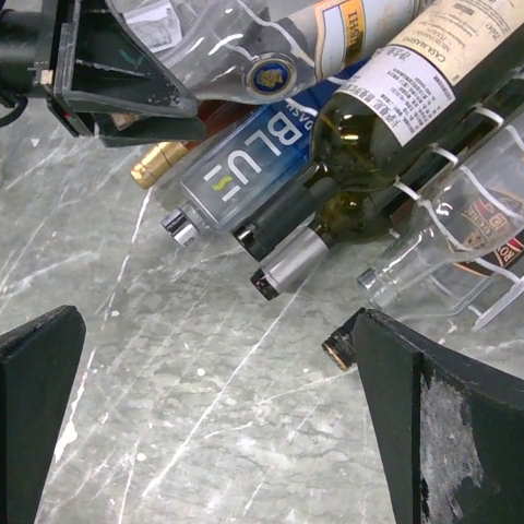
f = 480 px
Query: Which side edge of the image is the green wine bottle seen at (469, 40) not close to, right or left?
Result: left
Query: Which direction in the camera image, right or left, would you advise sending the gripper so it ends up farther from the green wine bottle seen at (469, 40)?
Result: left
